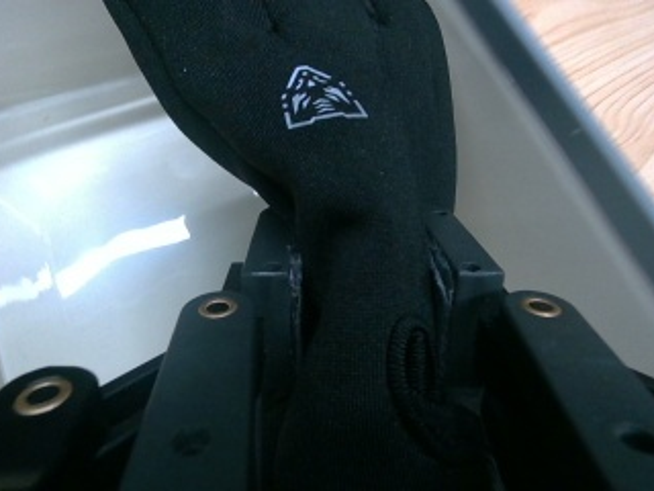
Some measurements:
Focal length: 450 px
Query: What's the camera's distance to point (221, 66), in centimeters? No need to be exact. Number only.
Result: 10
Query: Report the depth value at the small white triangular logo at (321, 103). Use centimeters. No need to be exact. Number only.
Result: 10
Query: Please determine how far apart point (350, 80) and the small white triangular logo at (321, 103) are. Use centimeters. No need to be exact. Number only.
Result: 1
Query: What is the direct line distance between point (90, 332) and point (221, 66), in centimeters? No need to be exact. Number only.
Result: 12
Query: Estimate how far from the lens point (309, 469) is. Use centimeters. No need to be exact. Number only.
Result: 8
